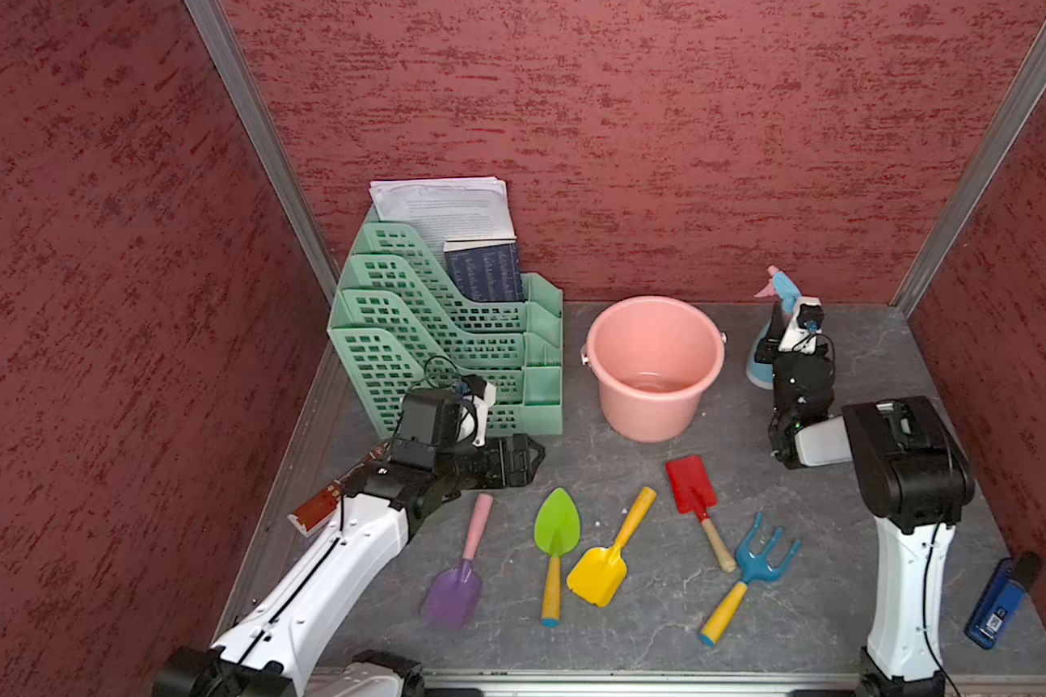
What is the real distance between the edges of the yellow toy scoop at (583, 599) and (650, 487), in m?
0.196
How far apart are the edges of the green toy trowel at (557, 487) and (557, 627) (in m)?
0.212
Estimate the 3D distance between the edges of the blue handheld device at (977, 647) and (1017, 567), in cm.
12.6
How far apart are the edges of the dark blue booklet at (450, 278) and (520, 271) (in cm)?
12.9
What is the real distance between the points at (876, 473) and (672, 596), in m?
0.387
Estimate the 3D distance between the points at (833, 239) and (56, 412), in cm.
118.4
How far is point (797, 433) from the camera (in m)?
0.819
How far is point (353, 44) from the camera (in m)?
0.858
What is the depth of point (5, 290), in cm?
55.3
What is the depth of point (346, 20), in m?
0.835
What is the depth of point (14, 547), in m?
0.566
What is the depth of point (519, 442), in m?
0.752
